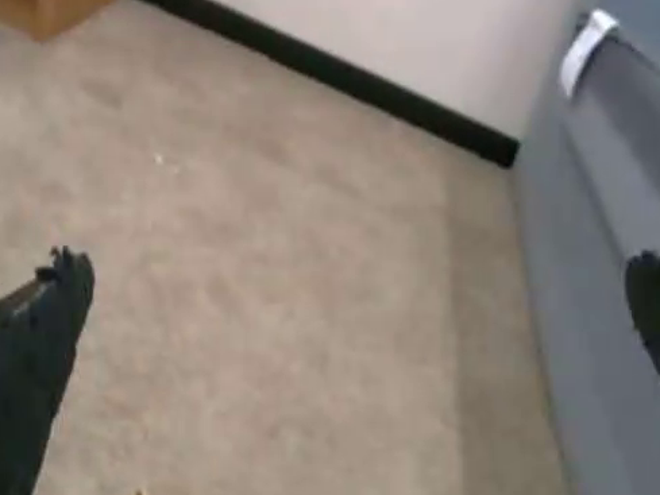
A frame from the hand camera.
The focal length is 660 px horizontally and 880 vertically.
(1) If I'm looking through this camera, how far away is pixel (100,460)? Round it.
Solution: Roughly 52 cm
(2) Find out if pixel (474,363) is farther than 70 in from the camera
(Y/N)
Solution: N
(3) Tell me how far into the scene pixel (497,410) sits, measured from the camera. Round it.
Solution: Roughly 76 cm
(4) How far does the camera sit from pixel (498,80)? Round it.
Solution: Roughly 130 cm
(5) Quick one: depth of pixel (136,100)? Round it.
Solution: Roughly 100 cm
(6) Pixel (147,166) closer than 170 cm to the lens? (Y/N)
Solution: Y
